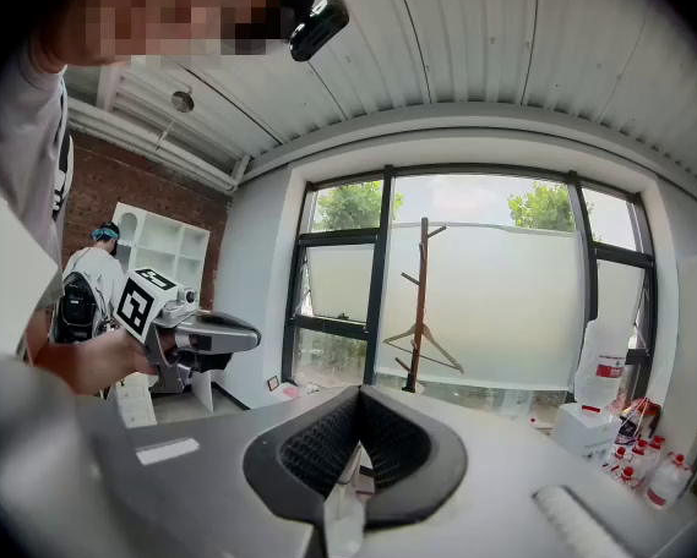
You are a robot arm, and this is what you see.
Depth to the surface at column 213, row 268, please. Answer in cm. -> 208.3 cm.
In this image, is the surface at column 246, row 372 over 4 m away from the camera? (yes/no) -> No.
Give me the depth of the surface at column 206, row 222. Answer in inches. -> 77.0 in.
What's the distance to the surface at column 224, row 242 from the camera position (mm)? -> 2112 mm.
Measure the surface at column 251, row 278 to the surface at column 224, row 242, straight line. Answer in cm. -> 82.8 cm.
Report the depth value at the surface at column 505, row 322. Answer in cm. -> 107.1 cm.
